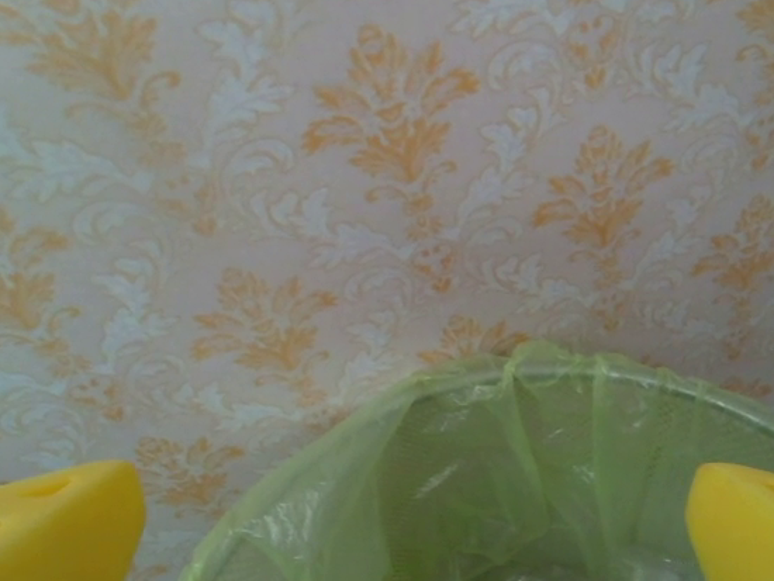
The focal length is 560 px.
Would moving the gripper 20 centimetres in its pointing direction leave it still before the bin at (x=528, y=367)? no
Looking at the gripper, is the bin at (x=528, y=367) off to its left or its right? right
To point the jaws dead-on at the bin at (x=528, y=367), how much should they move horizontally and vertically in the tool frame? right: 4.9 centimetres / down: 6.5 centimetres
